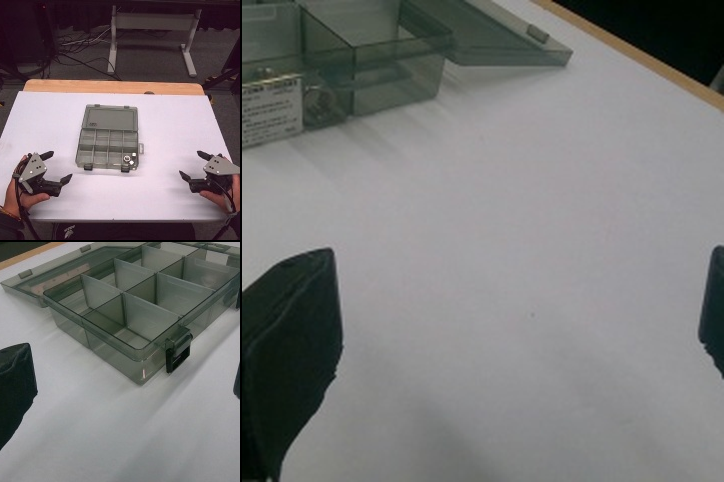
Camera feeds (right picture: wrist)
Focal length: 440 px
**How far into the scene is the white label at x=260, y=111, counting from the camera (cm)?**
about 19 cm

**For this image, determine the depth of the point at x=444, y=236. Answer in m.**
about 0.20 m

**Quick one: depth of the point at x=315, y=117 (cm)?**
about 22 cm

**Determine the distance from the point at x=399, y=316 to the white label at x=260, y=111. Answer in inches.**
about 4 in

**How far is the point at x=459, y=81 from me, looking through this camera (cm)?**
about 30 cm

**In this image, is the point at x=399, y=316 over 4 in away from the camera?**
yes

